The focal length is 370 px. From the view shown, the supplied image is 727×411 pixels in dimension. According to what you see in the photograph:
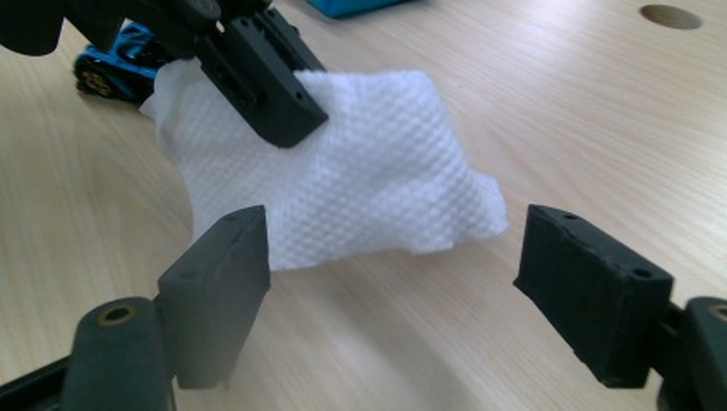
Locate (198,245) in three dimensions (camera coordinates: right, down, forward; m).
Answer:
(-0.033, 0.008, 0.075)

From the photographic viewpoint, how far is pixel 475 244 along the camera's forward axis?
6.82 inches

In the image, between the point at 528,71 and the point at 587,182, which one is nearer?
the point at 587,182

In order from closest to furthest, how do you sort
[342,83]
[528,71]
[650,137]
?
[342,83], [650,137], [528,71]

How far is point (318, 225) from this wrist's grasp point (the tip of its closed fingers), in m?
0.030

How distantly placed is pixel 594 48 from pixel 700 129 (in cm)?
10.0

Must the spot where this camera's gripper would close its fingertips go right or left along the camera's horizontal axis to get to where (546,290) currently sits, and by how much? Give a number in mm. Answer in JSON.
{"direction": "right", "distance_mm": 35}

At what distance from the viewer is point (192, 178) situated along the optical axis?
0.145m

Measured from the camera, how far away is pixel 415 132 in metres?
0.120

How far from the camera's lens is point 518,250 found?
0.562 ft

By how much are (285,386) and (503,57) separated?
26.4 centimetres

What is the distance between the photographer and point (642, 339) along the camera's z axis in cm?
6.8

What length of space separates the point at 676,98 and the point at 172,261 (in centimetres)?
32.3

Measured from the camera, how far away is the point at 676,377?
0.063 metres

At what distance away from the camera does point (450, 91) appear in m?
0.249

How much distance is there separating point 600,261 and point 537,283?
0.072 feet

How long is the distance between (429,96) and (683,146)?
0.192 metres

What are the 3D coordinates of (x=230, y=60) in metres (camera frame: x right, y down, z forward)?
(-0.041, -0.045, 0.115)

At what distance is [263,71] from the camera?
0.114m

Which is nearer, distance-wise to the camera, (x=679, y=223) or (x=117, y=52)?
(x=679, y=223)

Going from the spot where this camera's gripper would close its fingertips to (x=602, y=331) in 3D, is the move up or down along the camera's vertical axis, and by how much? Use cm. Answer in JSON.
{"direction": "down", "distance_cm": 1.8}

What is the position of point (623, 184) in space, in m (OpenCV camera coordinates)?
(0.139, -0.011, 0.198)

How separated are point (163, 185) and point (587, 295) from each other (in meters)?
0.192

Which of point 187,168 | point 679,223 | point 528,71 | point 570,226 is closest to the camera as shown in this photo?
point 570,226

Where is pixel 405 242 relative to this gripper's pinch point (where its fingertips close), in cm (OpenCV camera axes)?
(0.5, 0.6, 1.4)

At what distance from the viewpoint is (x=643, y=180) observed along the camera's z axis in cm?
20.1

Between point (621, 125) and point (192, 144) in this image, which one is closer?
point (192, 144)
